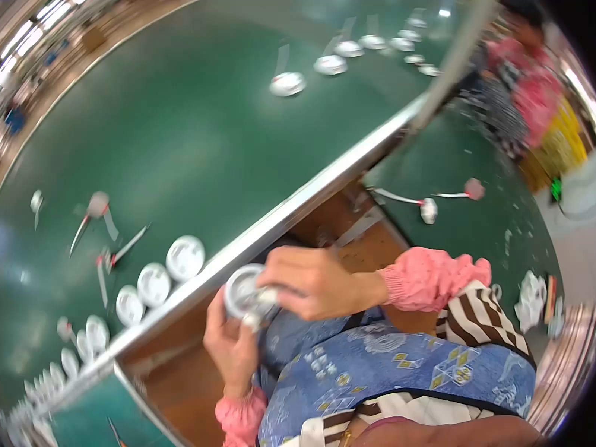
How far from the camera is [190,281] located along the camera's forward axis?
1.213 feet

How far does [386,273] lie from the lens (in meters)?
0.299

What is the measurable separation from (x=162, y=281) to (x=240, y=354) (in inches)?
8.65

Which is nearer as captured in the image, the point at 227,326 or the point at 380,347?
the point at 380,347

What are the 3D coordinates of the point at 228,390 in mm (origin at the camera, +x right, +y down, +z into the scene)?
(-92, 241, 254)

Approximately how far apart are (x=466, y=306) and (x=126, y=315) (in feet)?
1.948

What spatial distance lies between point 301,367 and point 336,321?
0.129 meters

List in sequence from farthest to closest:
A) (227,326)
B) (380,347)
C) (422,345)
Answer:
(227,326) → (380,347) → (422,345)

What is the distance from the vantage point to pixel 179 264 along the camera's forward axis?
0.382m

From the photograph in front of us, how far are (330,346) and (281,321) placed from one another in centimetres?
16.5

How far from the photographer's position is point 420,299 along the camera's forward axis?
0.897 ft

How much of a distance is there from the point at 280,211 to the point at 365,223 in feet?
1.152

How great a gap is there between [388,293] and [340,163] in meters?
0.258

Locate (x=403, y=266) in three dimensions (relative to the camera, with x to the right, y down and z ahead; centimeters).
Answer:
(15.4, 6.0, 30.3)

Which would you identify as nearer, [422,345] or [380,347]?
[422,345]

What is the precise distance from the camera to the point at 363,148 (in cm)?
44.1

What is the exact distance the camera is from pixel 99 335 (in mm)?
319

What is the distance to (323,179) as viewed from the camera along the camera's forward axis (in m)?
0.418

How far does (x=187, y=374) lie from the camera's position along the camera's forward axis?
3.854 feet

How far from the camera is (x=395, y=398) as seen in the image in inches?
6.50

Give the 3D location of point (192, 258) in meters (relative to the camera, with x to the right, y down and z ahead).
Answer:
(-0.185, 0.062, 0.371)

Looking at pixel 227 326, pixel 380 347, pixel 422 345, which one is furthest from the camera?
pixel 227 326
